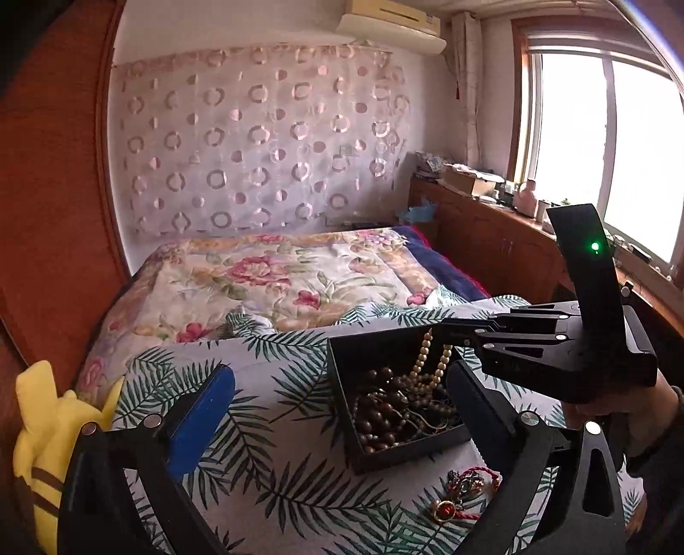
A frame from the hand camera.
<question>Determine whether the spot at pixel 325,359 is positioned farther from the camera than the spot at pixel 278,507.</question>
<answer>Yes</answer>
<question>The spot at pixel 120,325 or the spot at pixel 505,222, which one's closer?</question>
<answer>spot at pixel 120,325</answer>
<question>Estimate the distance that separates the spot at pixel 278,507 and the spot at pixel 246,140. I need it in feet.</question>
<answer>6.5</answer>
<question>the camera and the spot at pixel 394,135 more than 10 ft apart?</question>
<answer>No</answer>
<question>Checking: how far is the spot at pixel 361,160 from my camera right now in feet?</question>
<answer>6.2</answer>
